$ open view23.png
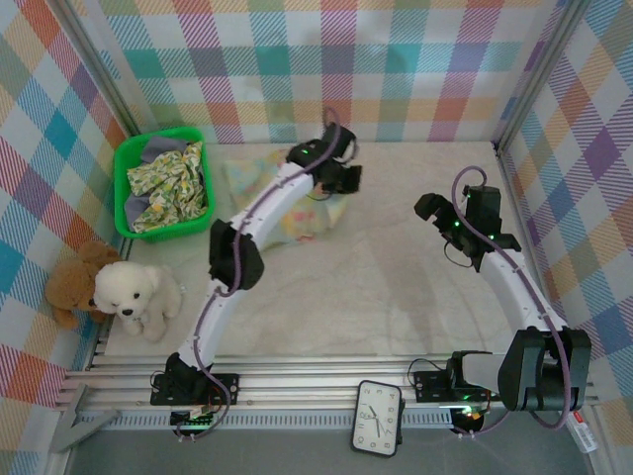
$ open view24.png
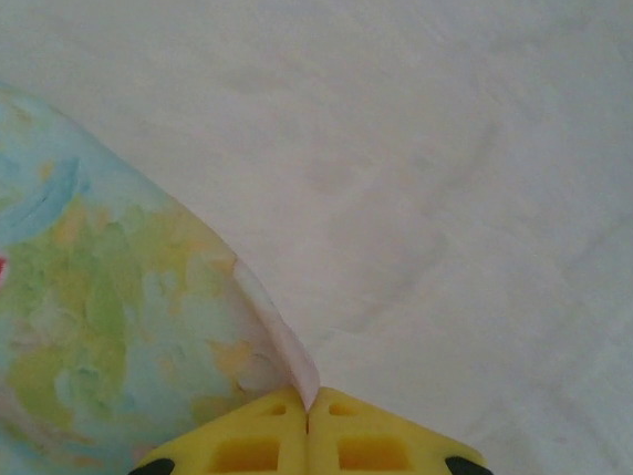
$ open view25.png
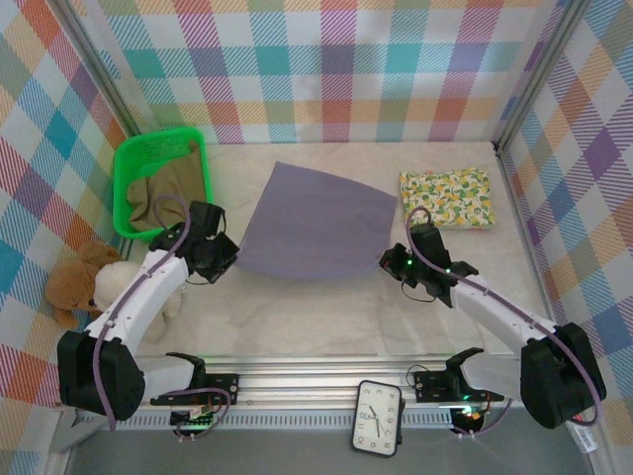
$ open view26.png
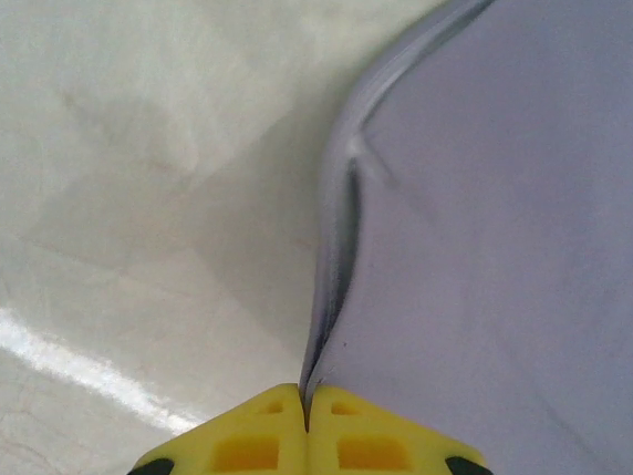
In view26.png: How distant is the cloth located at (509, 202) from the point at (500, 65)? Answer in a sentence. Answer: My estimate is 71 mm.
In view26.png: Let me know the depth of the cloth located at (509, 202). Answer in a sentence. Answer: The cloth located at (509, 202) sits about 240 mm away.
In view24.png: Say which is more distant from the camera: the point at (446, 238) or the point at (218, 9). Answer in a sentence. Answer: That would be the point at (446, 238).
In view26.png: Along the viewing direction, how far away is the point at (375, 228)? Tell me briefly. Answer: Approximately 219 mm.
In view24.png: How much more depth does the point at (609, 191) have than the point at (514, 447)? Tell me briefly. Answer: 62 mm more distance.
